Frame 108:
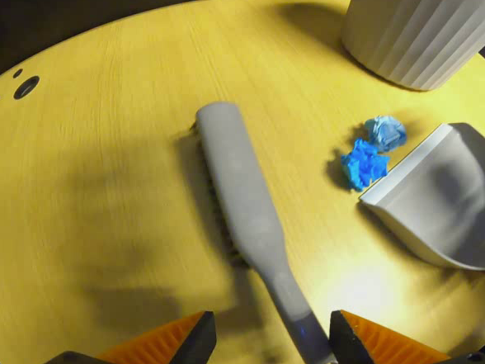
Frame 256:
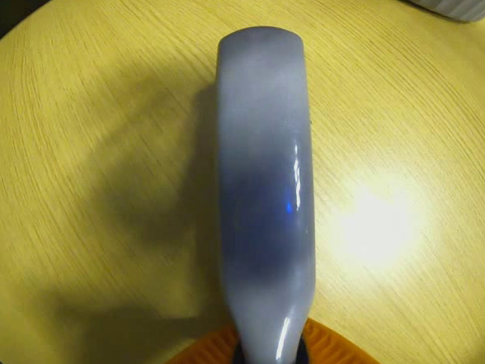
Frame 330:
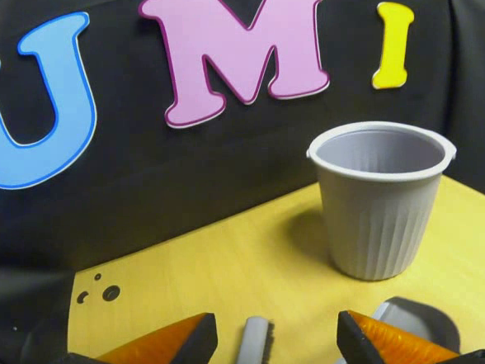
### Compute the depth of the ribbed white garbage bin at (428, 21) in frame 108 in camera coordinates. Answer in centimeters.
Roughly 17.0 centimetres from the viewpoint.

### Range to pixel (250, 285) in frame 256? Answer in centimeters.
8.5 centimetres or so.

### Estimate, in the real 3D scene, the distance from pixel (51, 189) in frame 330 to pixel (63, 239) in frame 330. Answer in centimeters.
Straight line: 13.7 centimetres.

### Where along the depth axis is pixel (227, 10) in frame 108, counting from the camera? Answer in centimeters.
33.1 centimetres from the camera.

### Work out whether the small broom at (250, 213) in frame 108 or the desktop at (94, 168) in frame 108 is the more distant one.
Probably the desktop.

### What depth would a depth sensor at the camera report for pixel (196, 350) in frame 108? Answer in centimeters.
Close to 10.1 centimetres.

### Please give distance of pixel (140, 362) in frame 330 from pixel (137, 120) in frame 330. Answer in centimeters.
Just about 42.4 centimetres.

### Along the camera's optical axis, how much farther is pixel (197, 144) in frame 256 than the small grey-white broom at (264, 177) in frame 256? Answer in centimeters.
Around 6.1 centimetres deeper.

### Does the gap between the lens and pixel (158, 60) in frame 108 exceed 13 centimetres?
yes

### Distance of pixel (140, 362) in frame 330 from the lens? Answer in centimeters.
It's about 7.6 centimetres away.

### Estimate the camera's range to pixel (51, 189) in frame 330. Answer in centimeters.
Roughly 41.0 centimetres.

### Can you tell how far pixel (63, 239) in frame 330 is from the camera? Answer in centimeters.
It's about 46.9 centimetres away.

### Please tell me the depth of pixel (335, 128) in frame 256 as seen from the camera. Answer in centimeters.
I'd estimate 14.5 centimetres.

